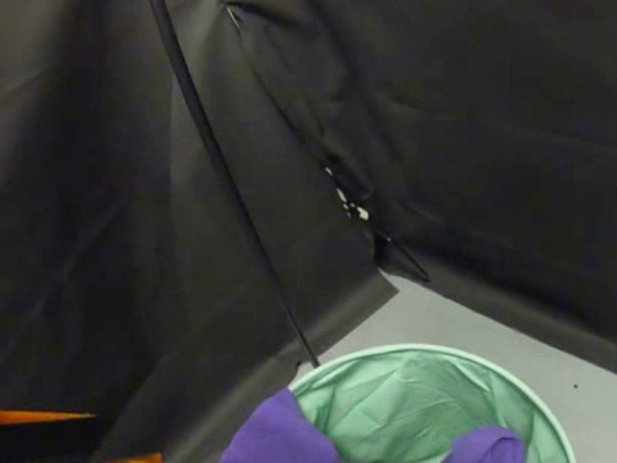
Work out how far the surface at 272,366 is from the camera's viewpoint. 1104 mm
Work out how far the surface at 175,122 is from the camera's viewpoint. 913 mm
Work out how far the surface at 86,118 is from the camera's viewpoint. 791 mm
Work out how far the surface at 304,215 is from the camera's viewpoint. 1113 mm
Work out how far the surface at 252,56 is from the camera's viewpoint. 966 mm
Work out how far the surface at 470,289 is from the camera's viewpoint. 1026 mm
